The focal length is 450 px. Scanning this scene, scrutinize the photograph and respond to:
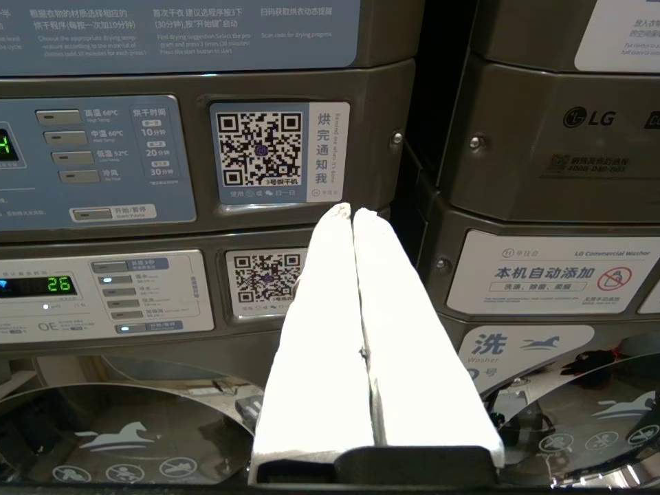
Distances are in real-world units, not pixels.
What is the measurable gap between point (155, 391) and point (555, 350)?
47.9 cm

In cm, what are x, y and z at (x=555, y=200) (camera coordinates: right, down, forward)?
(19.3, -4.0, 39.5)

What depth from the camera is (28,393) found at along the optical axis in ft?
1.69

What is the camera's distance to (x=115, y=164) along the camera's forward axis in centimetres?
32.0

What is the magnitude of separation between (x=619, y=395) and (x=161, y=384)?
24.55 inches

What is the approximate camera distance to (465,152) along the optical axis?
0.39 meters

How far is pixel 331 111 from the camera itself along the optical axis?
0.33 meters

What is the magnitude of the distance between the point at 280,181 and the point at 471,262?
0.21 m

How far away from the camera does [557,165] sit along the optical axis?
1.223 ft

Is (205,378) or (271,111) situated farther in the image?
(205,378)

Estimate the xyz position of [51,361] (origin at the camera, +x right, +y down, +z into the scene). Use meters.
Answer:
(-0.302, 0.124, 0.475)

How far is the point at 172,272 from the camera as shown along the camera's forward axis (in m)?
0.39

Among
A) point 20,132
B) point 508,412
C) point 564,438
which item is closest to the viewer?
point 20,132

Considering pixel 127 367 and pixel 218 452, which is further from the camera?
pixel 218 452

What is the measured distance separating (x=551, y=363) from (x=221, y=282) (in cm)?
40.3

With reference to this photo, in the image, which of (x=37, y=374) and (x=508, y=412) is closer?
(x=37, y=374)

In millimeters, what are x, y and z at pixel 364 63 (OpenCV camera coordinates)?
(23, -126, 312)

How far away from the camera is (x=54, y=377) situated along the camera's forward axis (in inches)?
19.15

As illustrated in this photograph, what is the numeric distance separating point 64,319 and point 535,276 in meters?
0.46

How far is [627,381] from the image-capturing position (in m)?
0.63

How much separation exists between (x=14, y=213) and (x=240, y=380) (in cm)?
29.7

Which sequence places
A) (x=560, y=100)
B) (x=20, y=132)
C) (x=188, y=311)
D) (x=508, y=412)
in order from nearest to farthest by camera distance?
(x=20, y=132) → (x=560, y=100) → (x=188, y=311) → (x=508, y=412)

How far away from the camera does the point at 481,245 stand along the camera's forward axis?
43.0 cm
